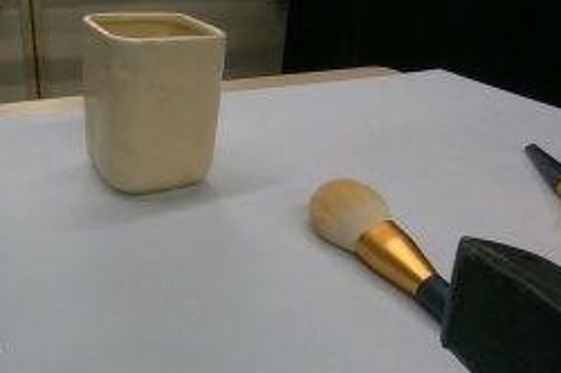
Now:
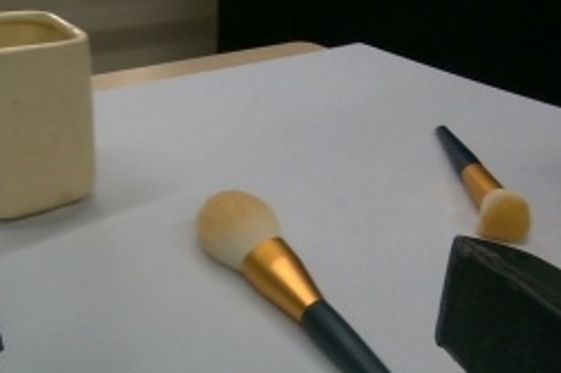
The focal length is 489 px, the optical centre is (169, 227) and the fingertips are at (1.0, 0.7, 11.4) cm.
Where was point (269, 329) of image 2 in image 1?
[384, 301]
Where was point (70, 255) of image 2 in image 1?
[193, 227]
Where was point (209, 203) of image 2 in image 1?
[323, 189]
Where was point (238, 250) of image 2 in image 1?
[353, 230]
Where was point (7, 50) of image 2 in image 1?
[163, 40]
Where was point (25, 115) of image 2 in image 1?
[168, 99]
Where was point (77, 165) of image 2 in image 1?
[201, 150]
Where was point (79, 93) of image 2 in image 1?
[213, 84]
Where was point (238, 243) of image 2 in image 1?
[353, 224]
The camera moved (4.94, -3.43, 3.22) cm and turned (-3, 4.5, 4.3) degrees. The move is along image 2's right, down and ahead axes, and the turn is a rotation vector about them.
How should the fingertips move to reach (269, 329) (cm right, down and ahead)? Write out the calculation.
In image 1: (384, 301)
Lens distortion: small
Corrected for the turn = (384, 301) rotated by (3, -4.5, -4.3) degrees = (342, 259)
Shift in x = 342 − 269 = 73 px
Pixels from centre = 342 − 169 = 173 px
Depth = (focal length × move right − pixels from centre × move ahead) ÷ shift = (489 × 4.94 − 173 × 3.22) ÷ 73 = (2415.66 − 557.06) ÷ 73 = 1858.6 ÷ 73 = 25.5 cm
Right of the camera = (x − centre x) × depth ÷ focal length = (269 − 169) × 25.5 ÷ 489 = 5.2 cm
Down from the camera = (y − centre y) × depth ÷ focal length = (329 − 227) × 25.5 ÷ 489 = 5.3 cm
Offset = (right, down, depth) − fingertips = (5.2, 5.3, 25.5) − (1.0, 0.7, 11.4) = (4.2, 4.6, 14.1) cm
Between the fingers? no
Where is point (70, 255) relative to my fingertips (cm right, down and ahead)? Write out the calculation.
In image 1: (193, 227)
Lens distortion: small
Corrected for the turn = (193, 227) rotated by (3, -4.5, -4.3) degrees = (154, 201)
Shift in x = 154 − 70 = 84 px
Pixels from centre = 154 − 169 = -15 px
Depth = (focal length × move right − pixels from centre × move ahead) ÷ shift = (489 × 4.94 − (-15) × 3.22) ÷ 84 = (2415.66 − (-48.3)) ÷ 84 = 2463.96 ÷ 84 = 29.3 cm
Right of the camera = (x − centre x) × depth ÷ focal length = (70 − 169) × 29.3 ÷ 489 = -5.9 cm
Down from the camera = (y − centre y) × depth ÷ focal length = (255 − 227) × 29.3 ÷ 489 = 1.7 cm
Offset = (right, down, depth) − fingertips = (-5.9, 1.7, 29.3) − (1.0, 0.7, 11.4) = (-6.9, 1.0, 17.9) cm
Between the fingers? no
